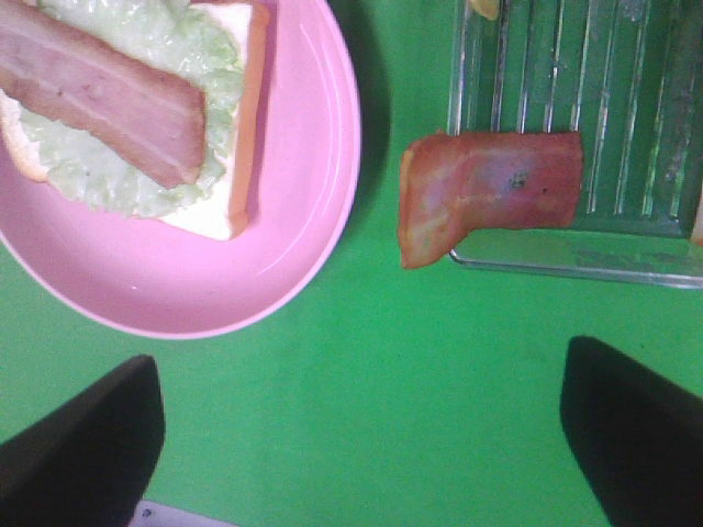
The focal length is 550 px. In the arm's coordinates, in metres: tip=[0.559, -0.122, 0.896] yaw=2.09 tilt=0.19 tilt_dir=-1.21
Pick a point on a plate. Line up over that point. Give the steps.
Plate: at (147, 279)
Going straight down, the gripper lands at: (406, 203)
Gap right in the image ~ -0.138 m
Gap up in the image ~ -0.049 m
Image right, in the arm's axes = (cos(yaw), sin(yaw)) = (cos(2.09), sin(2.09)) = (-0.496, 0.868)
Image up, in the arm's axes = (-sin(yaw), cos(yaw)) = (-0.868, -0.496)
Move = gap right * image right + gap up * image up = -0.138 * (-0.496, 0.868) + (-0.049) * (-0.868, -0.496) = (0.111, -0.095) m
Goal = tip + move = (0.559, -0.122) + (0.111, -0.095) = (0.670, -0.217) m
Distance to move = sqrt(0.111**2 + (-0.095)**2) = 0.146 m
Lined up already (within 0.02 m)? 0.146 >= 0.02, so no
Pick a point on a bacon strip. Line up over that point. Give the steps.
Bacon strip: at (64, 74)
Going straight down, the gripper lands at: (406, 203)
Gap right in the image ~ -0.159 m
Gap up in the image ~ 0.059 m
Image right, in the arm's axes = (cos(yaw), sin(yaw)) = (cos(2.09), sin(2.09)) = (-0.496, 0.868)
Image up, in the arm's axes = (-sin(yaw), cos(yaw)) = (-0.868, -0.496)
Move = gap right * image right + gap up * image up = -0.159 * (-0.496, 0.868) + 0.059 * (-0.868, -0.496) = (0.028, -0.167) m
Goal = tip + move = (0.559, -0.122) + (0.028, -0.167) = (0.587, -0.289) m
Distance to move = sqrt(0.028**2 + (-0.167)**2) = 0.169 m
Lined up already (within 0.02 m)? 0.169 >= 0.02, so no
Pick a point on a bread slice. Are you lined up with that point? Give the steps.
Bread slice: at (218, 216)
Going straight down, the gripper lands at: (406, 203)
Gap right in the image ~ -0.087 m
Gap up in the image ~ -0.005 m
Image right, in the arm's axes = (cos(yaw), sin(yaw)) = (cos(2.09), sin(2.09)) = (-0.496, 0.868)
Image up, in the arm's axes = (-sin(yaw), cos(yaw)) = (-0.868, -0.496)
Move = gap right * image right + gap up * image up = -0.087 * (-0.496, 0.868) + (-0.005) * (-0.868, -0.496) = (0.047, -0.073) m
Goal = tip + move = (0.559, -0.122) + (0.047, -0.073) = (0.606, -0.195) m
Distance to move = sqrt(0.047**2 + (-0.073)**2) = 0.087 m
Lined up (within 0.02 m)? 0.087 >= 0.02, so no
